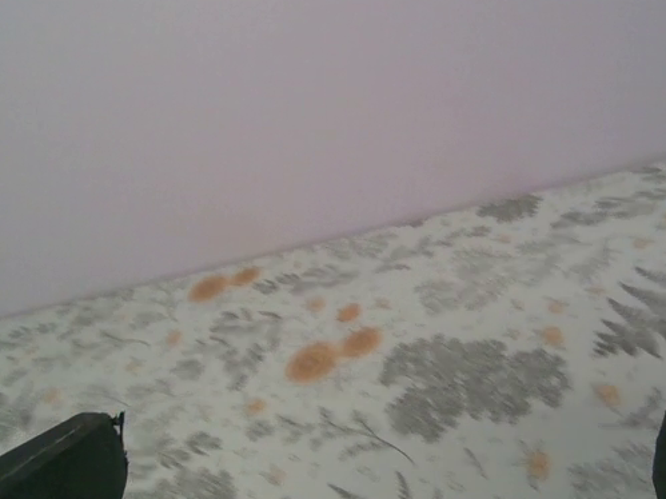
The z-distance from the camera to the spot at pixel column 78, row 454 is 9.0 cm.
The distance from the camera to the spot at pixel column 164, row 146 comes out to 53.2 cm.
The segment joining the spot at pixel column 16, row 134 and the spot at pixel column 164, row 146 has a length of 13.5 cm.
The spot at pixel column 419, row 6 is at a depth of 43.4 cm.
